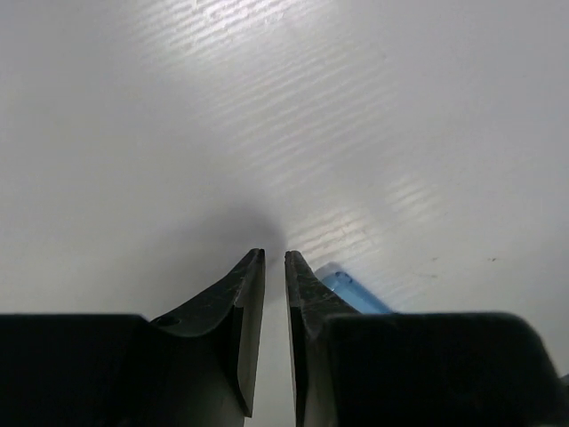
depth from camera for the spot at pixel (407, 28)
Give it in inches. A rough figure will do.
6in.

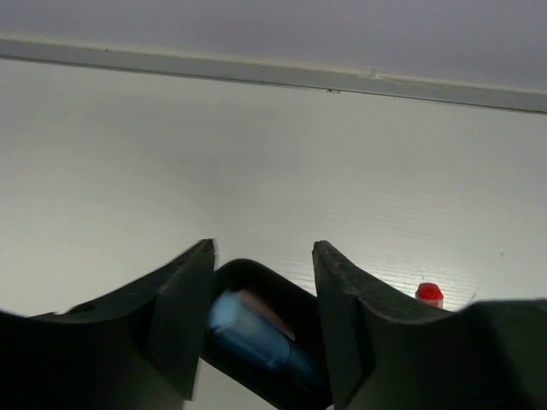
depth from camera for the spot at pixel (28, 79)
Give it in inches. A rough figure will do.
13in.

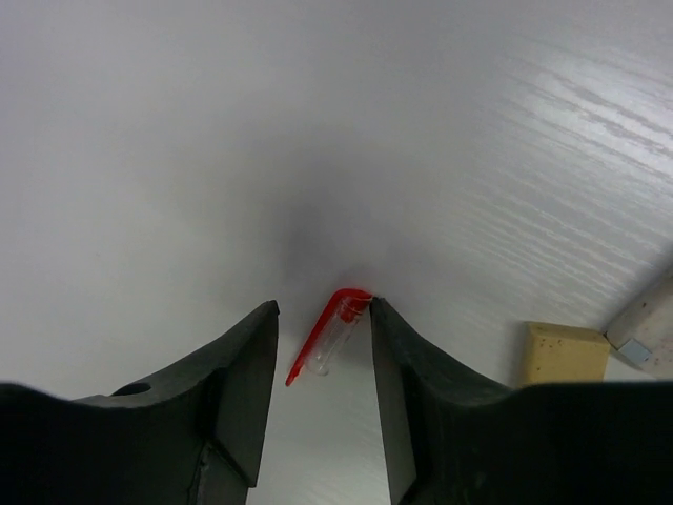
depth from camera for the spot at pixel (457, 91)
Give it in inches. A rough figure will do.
5in.

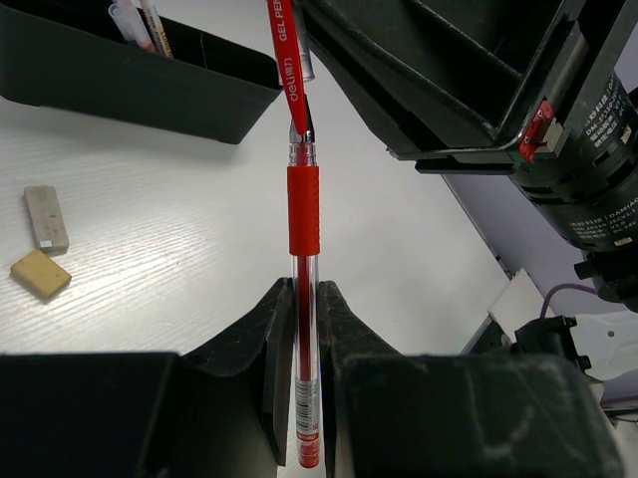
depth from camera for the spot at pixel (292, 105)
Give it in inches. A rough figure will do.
5in.

